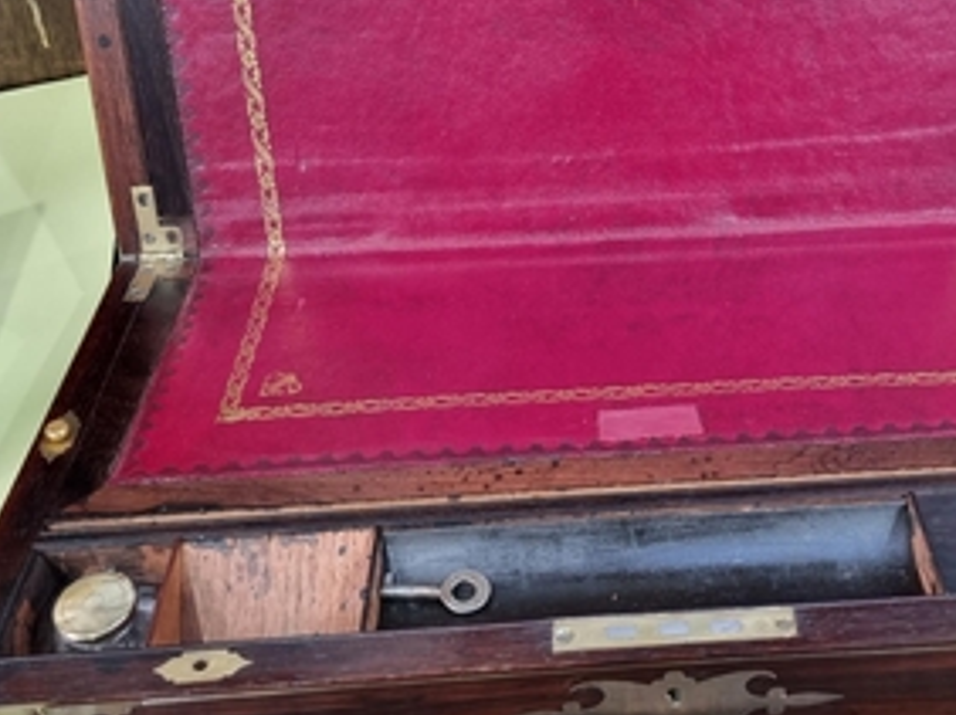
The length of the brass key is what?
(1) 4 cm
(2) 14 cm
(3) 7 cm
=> 1
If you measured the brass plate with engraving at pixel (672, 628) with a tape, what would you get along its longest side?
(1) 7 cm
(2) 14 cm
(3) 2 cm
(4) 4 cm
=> 1
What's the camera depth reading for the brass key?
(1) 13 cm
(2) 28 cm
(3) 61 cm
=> 3
